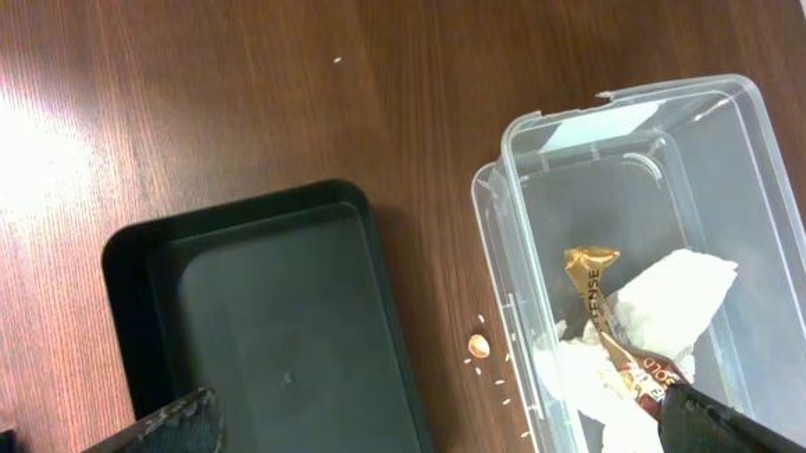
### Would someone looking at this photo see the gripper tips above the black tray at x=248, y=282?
no

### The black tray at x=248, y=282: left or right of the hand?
left

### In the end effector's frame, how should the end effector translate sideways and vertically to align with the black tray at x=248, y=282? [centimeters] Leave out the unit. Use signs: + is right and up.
-15.5, -10.5

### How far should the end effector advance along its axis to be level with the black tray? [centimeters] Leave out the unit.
23.5

